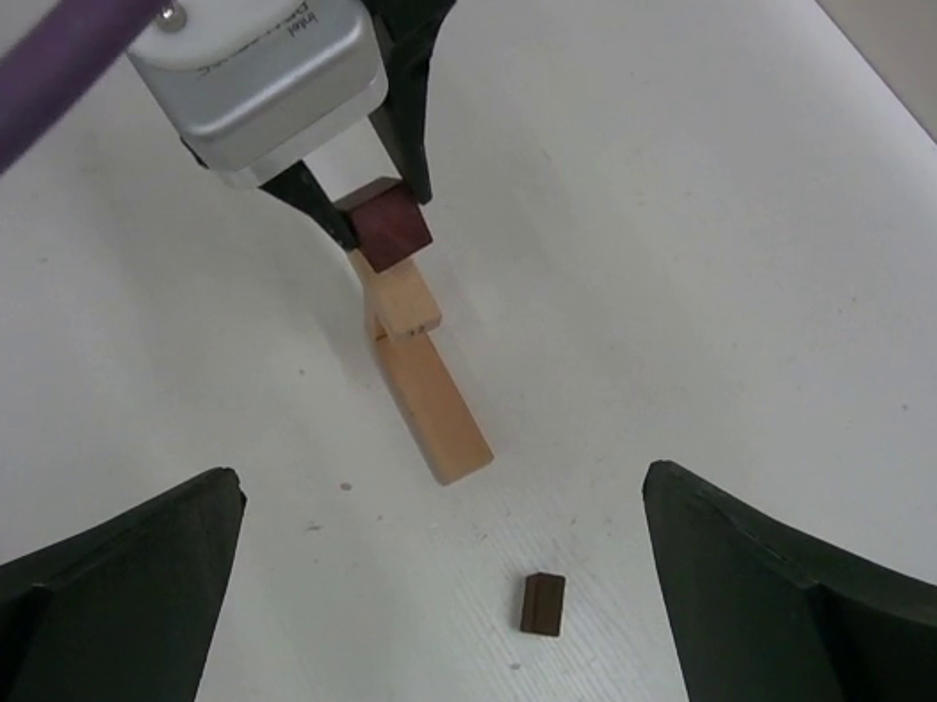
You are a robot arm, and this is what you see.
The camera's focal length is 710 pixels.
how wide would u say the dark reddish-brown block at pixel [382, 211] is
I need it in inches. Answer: 1.1
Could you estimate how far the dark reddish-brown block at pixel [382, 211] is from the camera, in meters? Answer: 0.289
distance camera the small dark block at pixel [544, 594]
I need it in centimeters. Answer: 35.2
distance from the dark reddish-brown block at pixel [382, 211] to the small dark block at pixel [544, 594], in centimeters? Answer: 20.0
